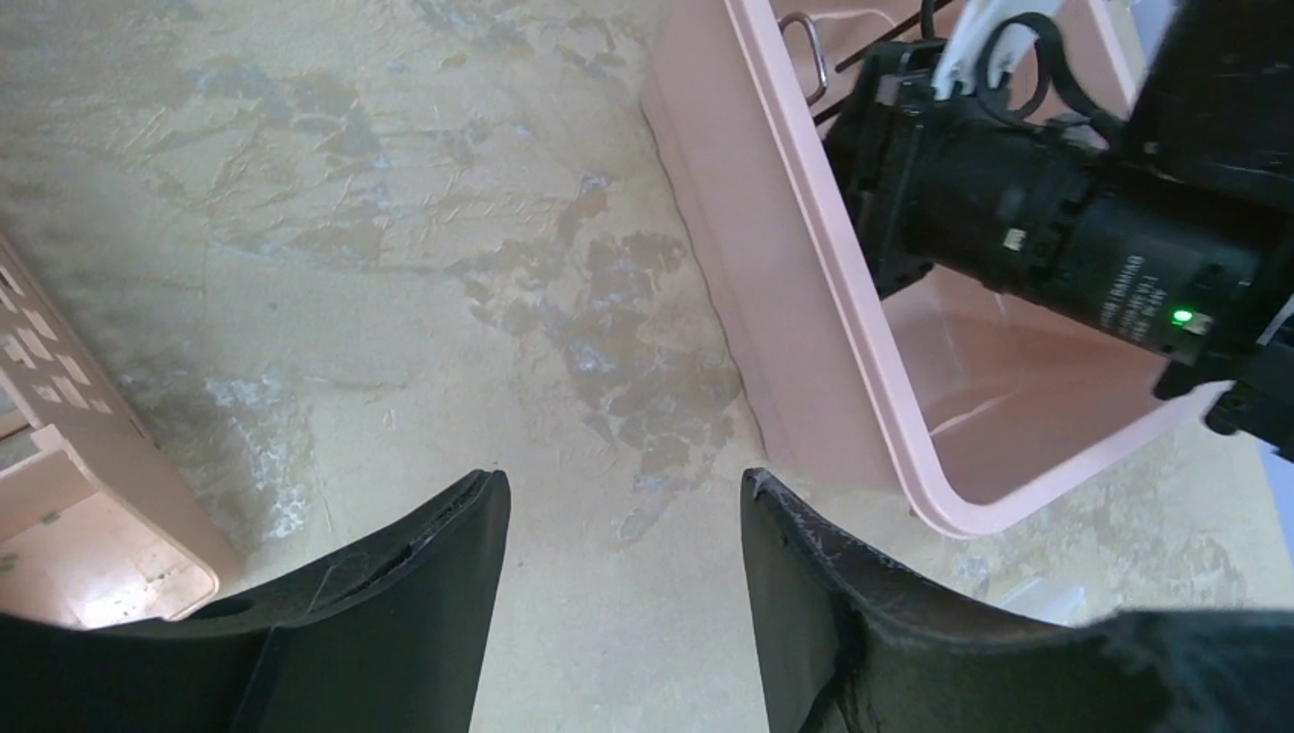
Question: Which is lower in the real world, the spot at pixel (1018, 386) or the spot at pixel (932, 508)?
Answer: spot at pixel (1018, 386)

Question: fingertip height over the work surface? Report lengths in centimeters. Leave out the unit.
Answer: 19.1

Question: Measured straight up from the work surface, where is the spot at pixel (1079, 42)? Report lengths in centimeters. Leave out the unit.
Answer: 13.6

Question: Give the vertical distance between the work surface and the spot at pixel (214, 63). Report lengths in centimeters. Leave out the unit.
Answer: 0.0

